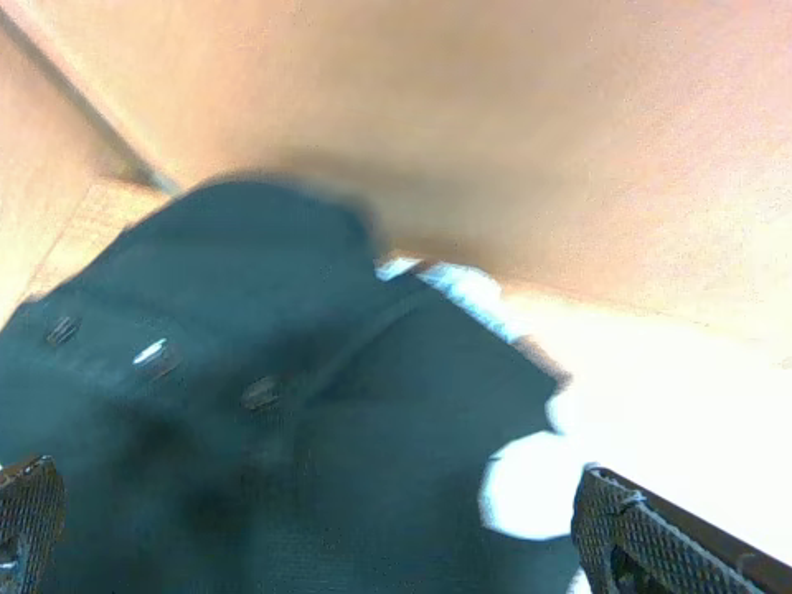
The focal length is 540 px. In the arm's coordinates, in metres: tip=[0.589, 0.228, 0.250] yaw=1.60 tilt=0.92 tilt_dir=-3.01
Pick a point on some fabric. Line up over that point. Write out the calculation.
Fabric: at (271, 452)
Spot straight below the gripper: (347, 514)
Error right in the picture ≈ -0.022 m
Error up in the picture ≈ 0.017 m
Picture right, in the arm's axes = (cos(yaw), sin(yaw)) = (cos(1.60), sin(1.60)) = (-0.029, 1.000)
Picture up, in the arm's axes = (-sin(yaw), cos(yaw)) = (-1.000, -0.029)
Move = error right * picture right + error up * picture up = -0.022 * (-0.029, 1.000) + 0.017 * (-1.000, -0.029) = (-0.016, -0.022) m
Target = tip + move = (0.589, 0.228) + (-0.016, -0.022) = (0.573, 0.206) m
Length of the move = sqrt((-0.016)^2 + (-0.022)^2) = 0.027 m
Lined up already (within 0.02 m)? 0.027 >= 0.02, so no
